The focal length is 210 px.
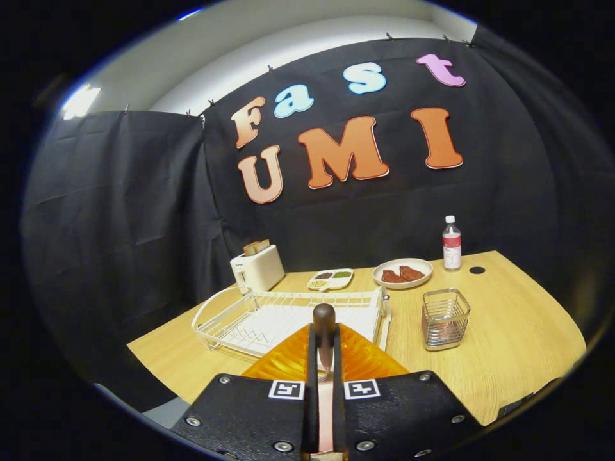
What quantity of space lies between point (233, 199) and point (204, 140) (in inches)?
22.04

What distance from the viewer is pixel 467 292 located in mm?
396

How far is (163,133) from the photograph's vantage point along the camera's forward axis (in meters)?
0.933

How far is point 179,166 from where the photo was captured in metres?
1.018

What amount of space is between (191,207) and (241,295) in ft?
2.287

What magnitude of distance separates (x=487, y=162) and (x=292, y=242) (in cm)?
96.0

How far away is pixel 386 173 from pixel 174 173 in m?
1.110

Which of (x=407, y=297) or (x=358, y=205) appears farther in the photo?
(x=358, y=205)

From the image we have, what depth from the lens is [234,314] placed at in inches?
22.90

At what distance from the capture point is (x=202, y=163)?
1.128 meters

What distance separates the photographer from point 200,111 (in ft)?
3.826

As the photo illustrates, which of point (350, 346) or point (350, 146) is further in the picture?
point (350, 146)

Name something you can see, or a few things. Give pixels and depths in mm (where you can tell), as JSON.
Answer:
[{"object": "bottle", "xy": [451, 243], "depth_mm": 529}, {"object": "spoon", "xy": [323, 315], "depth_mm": 113}, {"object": "square wire basket", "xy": [445, 318]}, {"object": "white toaster", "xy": [257, 267], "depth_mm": 719}, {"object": "ribbed orange plate", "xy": [365, 361], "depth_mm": 83}, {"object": "small divided dish", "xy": [330, 278], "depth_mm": 728}]

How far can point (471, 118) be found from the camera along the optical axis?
0.507 metres

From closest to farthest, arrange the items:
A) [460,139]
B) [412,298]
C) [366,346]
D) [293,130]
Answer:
[366,346], [412,298], [460,139], [293,130]

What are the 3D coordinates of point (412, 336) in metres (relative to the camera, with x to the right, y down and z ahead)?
(0.204, 0.239, 0.325)

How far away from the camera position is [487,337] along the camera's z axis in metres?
0.224

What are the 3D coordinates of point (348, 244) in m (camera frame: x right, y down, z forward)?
(0.173, 0.067, 0.880)
